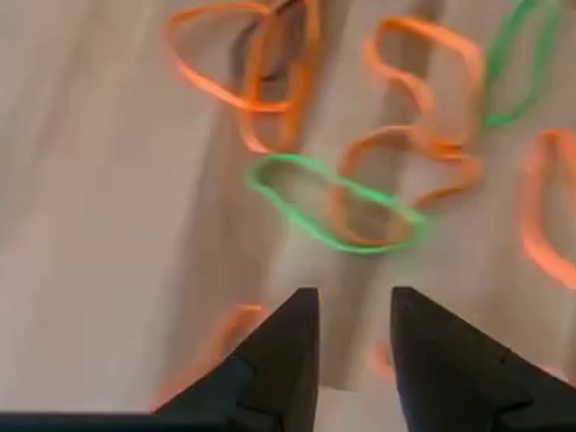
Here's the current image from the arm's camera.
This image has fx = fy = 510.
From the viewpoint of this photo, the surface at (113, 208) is 21.9 cm away.
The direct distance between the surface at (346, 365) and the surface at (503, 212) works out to 9.6 cm.
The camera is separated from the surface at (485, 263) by 21.5 cm.
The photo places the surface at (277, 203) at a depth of 21.9 cm.
